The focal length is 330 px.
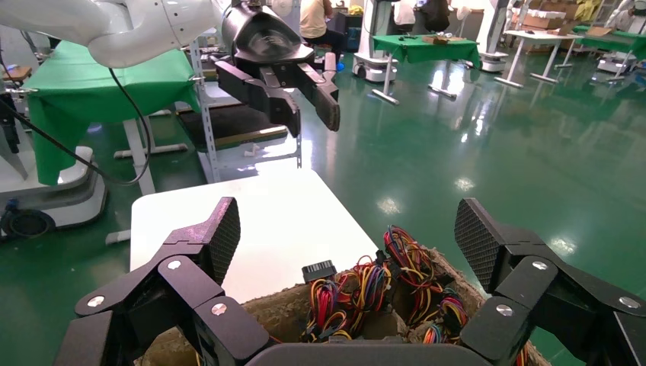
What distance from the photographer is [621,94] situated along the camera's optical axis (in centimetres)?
373.1

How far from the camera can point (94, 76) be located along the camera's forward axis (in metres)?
1.247

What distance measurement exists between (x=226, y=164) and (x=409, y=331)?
1.473 metres

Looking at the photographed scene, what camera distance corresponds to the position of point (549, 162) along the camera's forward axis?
2.558 m

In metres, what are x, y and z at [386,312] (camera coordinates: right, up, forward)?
(0.074, -0.151, 0.400)

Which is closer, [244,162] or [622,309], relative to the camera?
[622,309]

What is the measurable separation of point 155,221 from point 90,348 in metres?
0.867

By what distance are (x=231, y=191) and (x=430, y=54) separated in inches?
107.76

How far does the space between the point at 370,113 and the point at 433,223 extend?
5.275 feet

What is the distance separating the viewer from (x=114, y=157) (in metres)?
2.303

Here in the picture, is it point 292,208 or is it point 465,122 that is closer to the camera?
point 292,208

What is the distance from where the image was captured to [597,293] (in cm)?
8.8

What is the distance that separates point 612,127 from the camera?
3.035 m

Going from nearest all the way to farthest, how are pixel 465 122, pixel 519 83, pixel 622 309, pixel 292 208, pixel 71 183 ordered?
pixel 622 309 < pixel 292 208 < pixel 71 183 < pixel 465 122 < pixel 519 83

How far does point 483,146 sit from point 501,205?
789 mm

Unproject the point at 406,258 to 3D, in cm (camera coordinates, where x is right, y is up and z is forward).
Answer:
(10.2, -9.0, 41.7)

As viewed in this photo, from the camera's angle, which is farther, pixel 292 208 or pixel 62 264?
pixel 62 264

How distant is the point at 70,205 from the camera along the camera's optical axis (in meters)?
1.612

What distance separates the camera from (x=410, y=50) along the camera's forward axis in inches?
117.30

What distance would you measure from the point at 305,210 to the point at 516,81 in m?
4.265

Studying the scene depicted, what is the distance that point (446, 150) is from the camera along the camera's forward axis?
104.10 inches

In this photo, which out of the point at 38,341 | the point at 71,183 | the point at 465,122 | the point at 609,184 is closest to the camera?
the point at 38,341

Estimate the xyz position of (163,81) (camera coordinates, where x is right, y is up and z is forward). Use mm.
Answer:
(-611, 395, 1248)
